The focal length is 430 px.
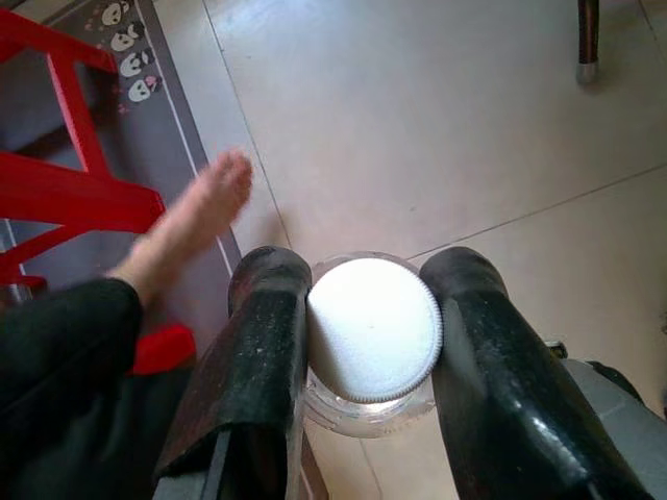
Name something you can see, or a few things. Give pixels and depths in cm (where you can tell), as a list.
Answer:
- clear jar [367,401]
- grey mat [177,134]: 72.7 cm
- white ribbed lid [373,328]: 8.0 cm

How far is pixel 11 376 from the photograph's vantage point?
30.5cm

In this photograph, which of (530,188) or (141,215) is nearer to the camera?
(530,188)

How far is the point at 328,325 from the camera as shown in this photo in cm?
8.1

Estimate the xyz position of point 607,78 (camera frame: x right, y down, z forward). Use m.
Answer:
(0.364, -0.230, 0.571)

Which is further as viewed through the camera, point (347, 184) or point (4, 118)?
point (4, 118)

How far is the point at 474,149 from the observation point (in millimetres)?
611

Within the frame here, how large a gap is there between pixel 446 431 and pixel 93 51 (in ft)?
2.833

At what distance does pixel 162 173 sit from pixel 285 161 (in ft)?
0.747

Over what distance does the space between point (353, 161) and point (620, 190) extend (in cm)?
37.1

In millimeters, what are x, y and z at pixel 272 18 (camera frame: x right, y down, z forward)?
(-106, -375, 686)

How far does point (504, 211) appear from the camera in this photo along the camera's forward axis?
0.602 meters

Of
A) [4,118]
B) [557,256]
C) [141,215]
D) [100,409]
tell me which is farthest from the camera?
[4,118]

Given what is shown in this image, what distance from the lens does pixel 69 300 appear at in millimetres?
374

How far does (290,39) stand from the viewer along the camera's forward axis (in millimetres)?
678

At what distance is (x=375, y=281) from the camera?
0.084 metres

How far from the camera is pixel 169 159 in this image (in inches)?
28.78

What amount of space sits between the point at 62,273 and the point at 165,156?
1.024 ft
